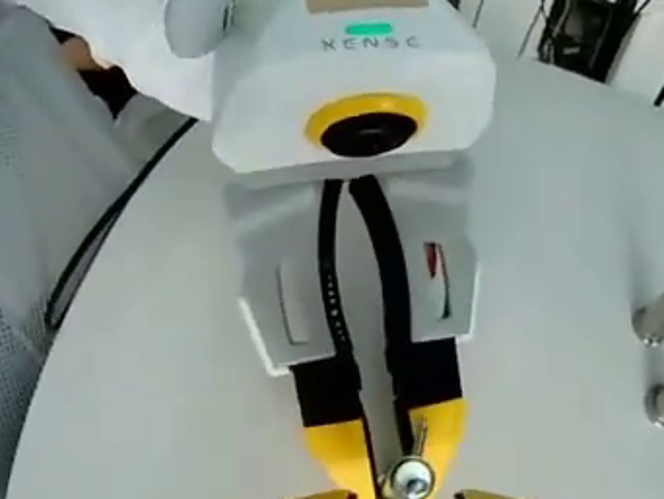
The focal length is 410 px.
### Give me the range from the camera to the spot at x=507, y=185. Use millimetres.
260

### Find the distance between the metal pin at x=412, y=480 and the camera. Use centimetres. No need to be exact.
10

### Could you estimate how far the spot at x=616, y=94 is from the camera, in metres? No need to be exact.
0.37

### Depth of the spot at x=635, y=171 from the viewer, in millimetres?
281

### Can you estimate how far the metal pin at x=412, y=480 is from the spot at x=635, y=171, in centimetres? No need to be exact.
33

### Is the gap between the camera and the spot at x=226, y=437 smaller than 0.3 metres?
Yep

